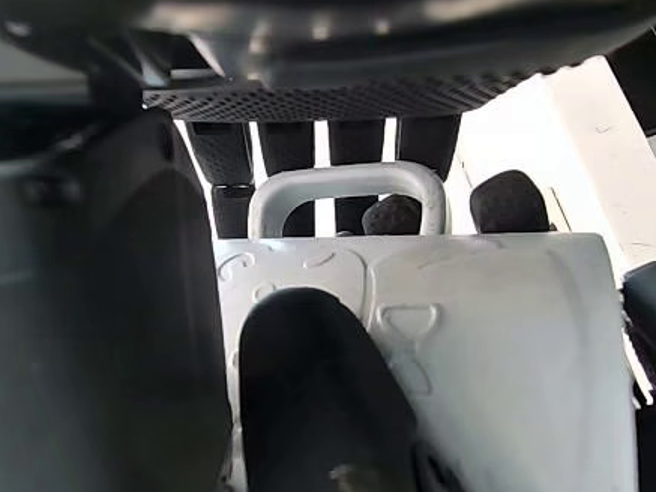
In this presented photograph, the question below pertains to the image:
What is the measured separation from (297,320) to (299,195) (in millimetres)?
55

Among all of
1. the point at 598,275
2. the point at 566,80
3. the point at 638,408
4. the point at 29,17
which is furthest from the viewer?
the point at 566,80

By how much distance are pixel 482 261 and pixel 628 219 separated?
0.782ft

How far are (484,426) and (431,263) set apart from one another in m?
0.029

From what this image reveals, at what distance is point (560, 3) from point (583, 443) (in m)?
0.057

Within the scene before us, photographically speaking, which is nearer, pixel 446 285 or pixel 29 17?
pixel 29 17

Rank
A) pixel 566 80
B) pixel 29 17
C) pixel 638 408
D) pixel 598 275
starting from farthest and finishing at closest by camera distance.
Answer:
pixel 566 80 → pixel 638 408 → pixel 598 275 → pixel 29 17

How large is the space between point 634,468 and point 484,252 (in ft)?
0.129

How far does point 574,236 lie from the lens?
8.4cm

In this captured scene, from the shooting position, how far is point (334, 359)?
65 millimetres

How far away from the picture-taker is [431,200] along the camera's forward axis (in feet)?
0.373

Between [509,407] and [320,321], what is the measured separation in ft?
0.103

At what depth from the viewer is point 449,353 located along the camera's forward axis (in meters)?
0.074

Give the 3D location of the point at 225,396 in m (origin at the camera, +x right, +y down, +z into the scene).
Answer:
(-0.015, 0.022, 0.066)

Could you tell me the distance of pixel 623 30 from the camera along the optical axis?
1.97 inches

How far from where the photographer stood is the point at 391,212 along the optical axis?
0.398 ft

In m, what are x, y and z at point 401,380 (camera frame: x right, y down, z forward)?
(0.012, 0.022, 0.073)

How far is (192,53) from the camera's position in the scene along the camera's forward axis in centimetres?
6.1

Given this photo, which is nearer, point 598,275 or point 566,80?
point 598,275

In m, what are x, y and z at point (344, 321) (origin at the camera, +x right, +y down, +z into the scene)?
(0.003, 0.012, 0.070)

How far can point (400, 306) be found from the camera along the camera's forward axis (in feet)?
0.263

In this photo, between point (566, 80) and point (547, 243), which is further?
point (566, 80)

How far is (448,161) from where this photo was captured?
0.404 ft
